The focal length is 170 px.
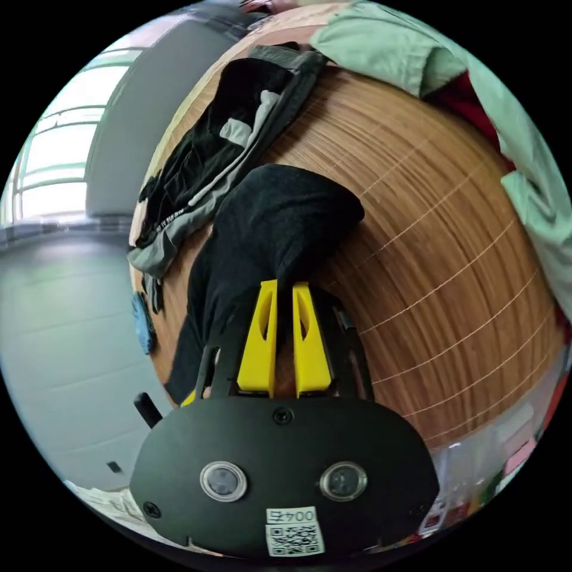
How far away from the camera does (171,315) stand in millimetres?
482

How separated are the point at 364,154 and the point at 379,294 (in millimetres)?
166

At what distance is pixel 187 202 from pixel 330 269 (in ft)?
1.153

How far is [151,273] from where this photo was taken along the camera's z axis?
0.428 metres

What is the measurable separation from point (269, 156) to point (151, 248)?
1.448 feet

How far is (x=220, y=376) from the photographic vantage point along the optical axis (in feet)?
0.199

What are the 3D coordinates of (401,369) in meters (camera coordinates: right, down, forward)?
(0.131, 0.090, 0.151)

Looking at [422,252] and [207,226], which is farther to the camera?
[207,226]

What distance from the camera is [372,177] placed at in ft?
0.482

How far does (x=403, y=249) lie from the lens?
0.470 feet

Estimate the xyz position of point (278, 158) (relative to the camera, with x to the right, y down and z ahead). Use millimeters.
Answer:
(-13, -202, 208)

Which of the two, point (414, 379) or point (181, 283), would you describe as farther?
point (181, 283)

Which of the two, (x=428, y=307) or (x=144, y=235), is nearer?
(x=428, y=307)

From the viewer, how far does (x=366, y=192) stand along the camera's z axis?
155 mm

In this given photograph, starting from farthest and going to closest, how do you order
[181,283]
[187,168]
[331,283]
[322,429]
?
1. [181,283]
2. [187,168]
3. [331,283]
4. [322,429]

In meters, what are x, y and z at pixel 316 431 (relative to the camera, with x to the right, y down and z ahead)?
(0.009, 0.044, 0.040)

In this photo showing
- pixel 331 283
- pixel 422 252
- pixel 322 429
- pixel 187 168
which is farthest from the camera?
pixel 187 168

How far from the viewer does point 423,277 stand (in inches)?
5.27

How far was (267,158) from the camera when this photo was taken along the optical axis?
0.217 meters

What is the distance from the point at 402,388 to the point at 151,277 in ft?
2.476

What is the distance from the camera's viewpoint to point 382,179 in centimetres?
14.1

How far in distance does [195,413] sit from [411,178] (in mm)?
244

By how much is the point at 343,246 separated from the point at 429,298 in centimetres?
10.9
